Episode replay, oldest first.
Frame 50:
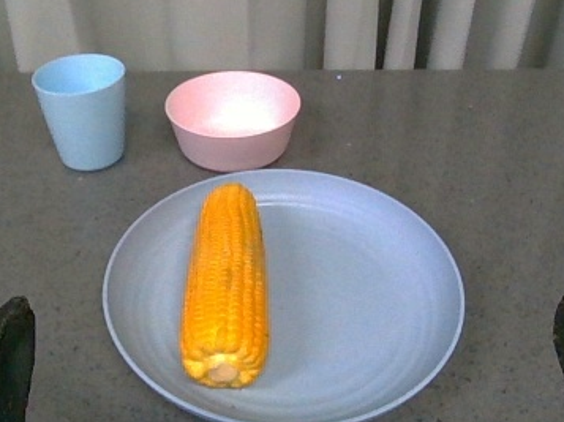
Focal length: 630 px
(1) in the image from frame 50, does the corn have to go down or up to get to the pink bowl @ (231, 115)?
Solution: up
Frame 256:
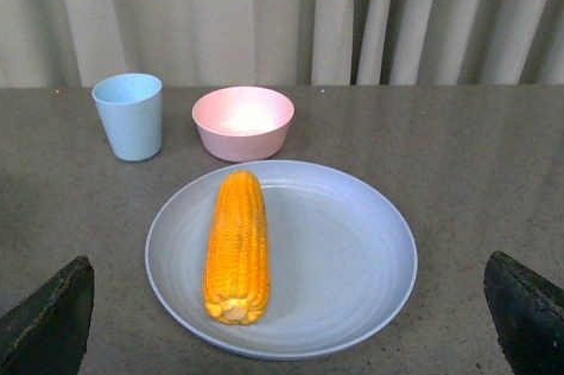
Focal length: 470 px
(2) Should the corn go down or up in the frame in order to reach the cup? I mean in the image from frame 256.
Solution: up
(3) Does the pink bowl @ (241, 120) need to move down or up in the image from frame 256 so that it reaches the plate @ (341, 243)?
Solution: down
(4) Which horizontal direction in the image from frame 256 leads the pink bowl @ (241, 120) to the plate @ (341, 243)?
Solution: right
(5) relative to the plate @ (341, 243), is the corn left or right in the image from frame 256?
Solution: left
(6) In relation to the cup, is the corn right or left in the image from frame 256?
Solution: right
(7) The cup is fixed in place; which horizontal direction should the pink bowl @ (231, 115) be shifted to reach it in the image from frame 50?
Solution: left
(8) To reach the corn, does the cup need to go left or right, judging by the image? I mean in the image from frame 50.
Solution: right
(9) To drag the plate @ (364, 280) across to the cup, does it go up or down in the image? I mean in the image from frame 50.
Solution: up
